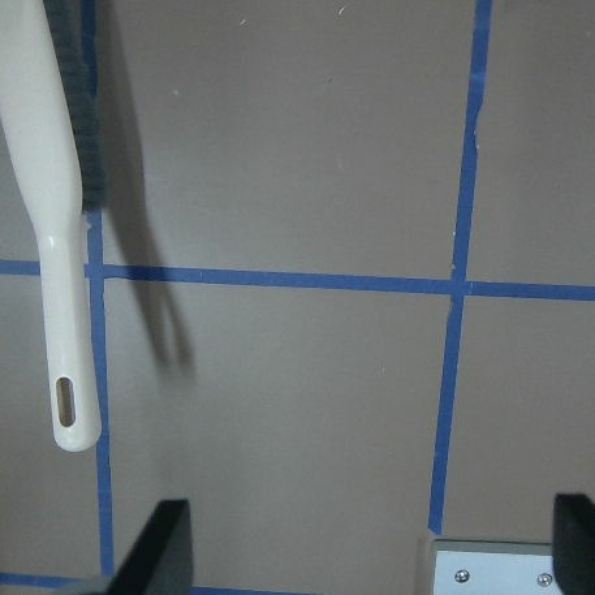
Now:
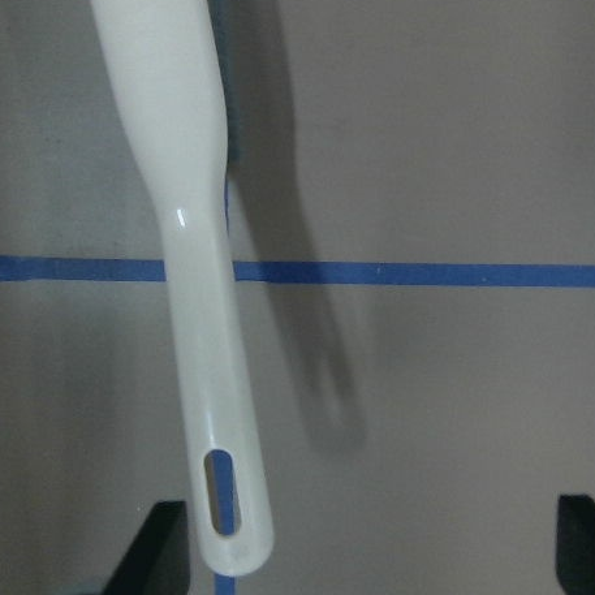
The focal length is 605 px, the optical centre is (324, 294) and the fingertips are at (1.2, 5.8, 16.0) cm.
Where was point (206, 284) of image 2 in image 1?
[62, 283]
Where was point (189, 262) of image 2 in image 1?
[53, 270]
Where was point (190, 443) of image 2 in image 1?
[50, 373]
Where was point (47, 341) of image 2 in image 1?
out of view
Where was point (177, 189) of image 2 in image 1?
[47, 224]
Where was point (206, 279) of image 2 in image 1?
[62, 280]
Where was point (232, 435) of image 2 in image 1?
[73, 369]
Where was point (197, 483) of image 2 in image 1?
[52, 396]
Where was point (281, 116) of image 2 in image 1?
[136, 173]
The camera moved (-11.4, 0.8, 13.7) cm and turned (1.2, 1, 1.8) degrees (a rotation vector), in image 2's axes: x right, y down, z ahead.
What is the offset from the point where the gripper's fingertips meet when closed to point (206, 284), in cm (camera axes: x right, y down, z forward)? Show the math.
Match in image 1: (62, 283)
Lens distortion: small
With the camera's turn undone = (62, 283) rotated by (-1.2, -1, -1.8) degrees = (49, 304)
Disparity in x = 49 - 206 = -157 px
Pixels from centre = 49 - 324 = -275 px
Depth = (focal length · move right - pixels from centre · move ahead) / disparity = (605 · (-11.4) - (-275) · 13.7) / (-157) = (-6897 - (-3767.5)) / (-157) = -3129.5 / (-157) = 19.9 cm
Right of the camera = (x - centre x) · depth / focal length = (206 - 324) · 19.9 / 605 = -3.9 cm
Down from the camera = (y - centre y) · depth / focal length = (284 - 294) · 19.9 / 605 = -0.3 cm
From the fingertips = (right, down, depth) - fingertips = (-3.9, -0.3, 19.9) - (1.2, 5.8, 16.0) = (-5.1, -6.1, 3.9) cm
Between the fingers? no
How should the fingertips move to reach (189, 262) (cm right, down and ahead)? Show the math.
Match in image 1: (53, 270)
Lens distortion: small
With the camera's turn undone = (53, 270) rotated by (-1.2, -1, -1.8) degrees = (40, 291)
Disparity in x = 40 - 189 = -149 px
Pixels from centre = 40 - 324 = -284 px
Depth = (focal length · move right - pixels from centre · move ahead) / disparity = (605 · (-11.4) - (-284) · 13.7) / (-149) = (-6897 - (-3890.8)) / (-149) = -3006.2 / (-149) = 20.2 cm
Right of the camera = (x - centre x) · depth / focal length = (189 - 324) · 20.2 / 605 = -4.5 cm
Down from the camera = (y - centre y) · depth / focal length = (262 - 294) · 20.2 / 605 = -1.1 cm
From the fingertips = (right, down, depth) - fingertips = (-4.5, -1.1, 20.2) - (1.2, 5.8, 16.0) = (-5.7, -6.9, 4.2) cm
Between the fingers? no
